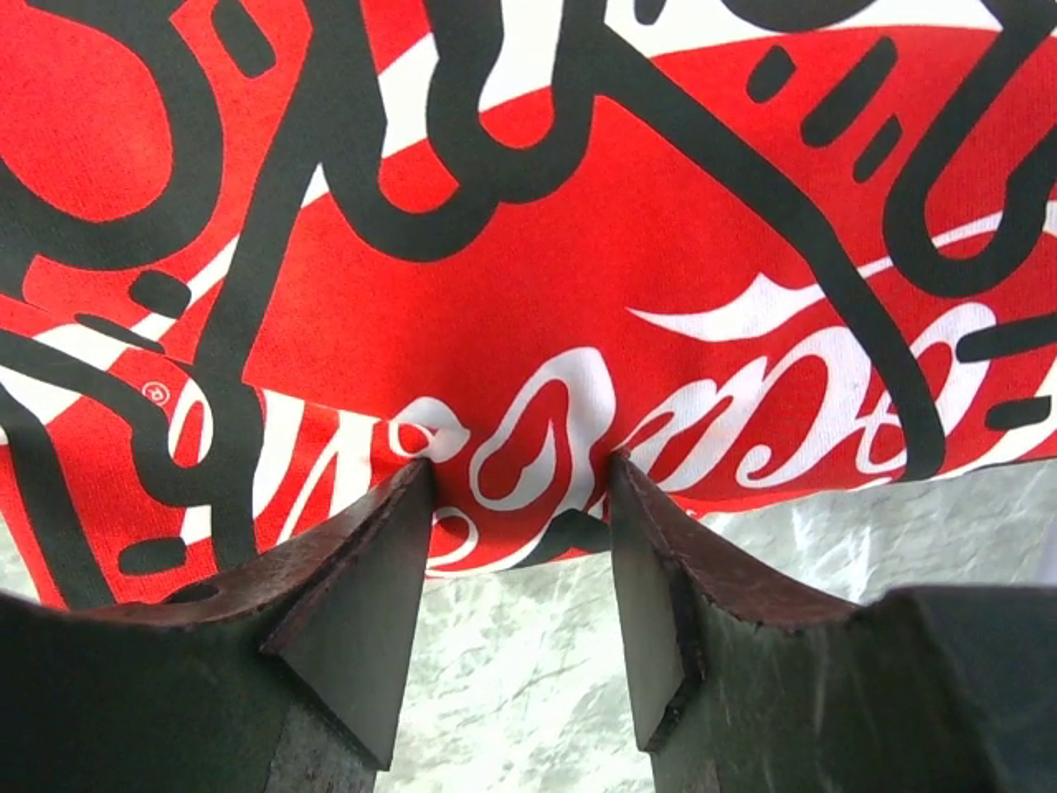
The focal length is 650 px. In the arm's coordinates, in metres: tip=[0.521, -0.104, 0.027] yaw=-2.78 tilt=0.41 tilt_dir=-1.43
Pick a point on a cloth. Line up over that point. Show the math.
Cloth: at (324, 243)
Going straight down, the gripper lands at: (518, 473)
Error right in the image ≈ -0.035 m
Error up in the image ≈ 0.055 m
Image right, in the arm's axes = (cos(yaw), sin(yaw)) = (cos(-2.78), sin(-2.78)) = (-0.935, -0.354)
Image up, in the arm's axes = (-sin(yaw), cos(yaw)) = (0.354, -0.935)
Move = error right × image right + error up × image up = -0.035 × (-0.935, -0.354) + 0.055 × (0.354, -0.935) = (0.052, -0.039) m
New position = tip + move = (0.521, -0.104) + (0.052, -0.039) = (0.573, -0.143) m
Distance to move = √(0.052² + (-0.039)²) = 0.065 m
Lined up to begin with (within 0.02 m)? 0.065 ≥ 0.02, so no
